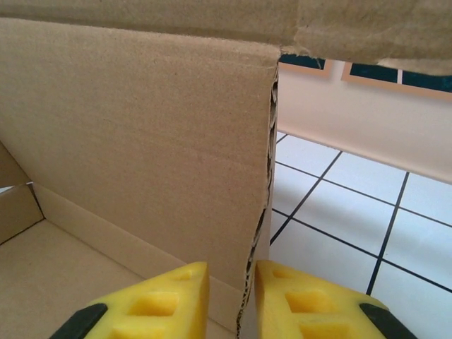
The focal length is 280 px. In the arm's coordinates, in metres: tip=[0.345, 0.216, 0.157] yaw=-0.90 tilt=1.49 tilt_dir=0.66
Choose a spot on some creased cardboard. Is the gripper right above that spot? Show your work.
Creased cardboard: pixel (19, 210)
Spot straight below the gripper: below the picture
Error right in the picture ≈ -0.213 m
Error up in the picture ≈ 0.163 m
Picture right, in the arm's axes = (cos(yaw), sin(yaw)) = (cos(-0.90), sin(-0.90)) = (0.622, -0.783)
Picture up, in the arm's axes = (-sin(yaw), cos(yaw)) = (0.783, 0.622)
Move = error right × picture right + error up × picture up = -0.213 × (0.622, -0.783) + 0.163 × (0.783, 0.622) = (-0.005, 0.268) m
Target = tip + move = (0.345, 0.216) + (-0.005, 0.268) = (0.340, 0.484) m
Length of the move = √((-0.005)² + 0.268²) = 0.268 m
Lined up (within 0.02 m)? 0.268 ≥ 0.02, so no
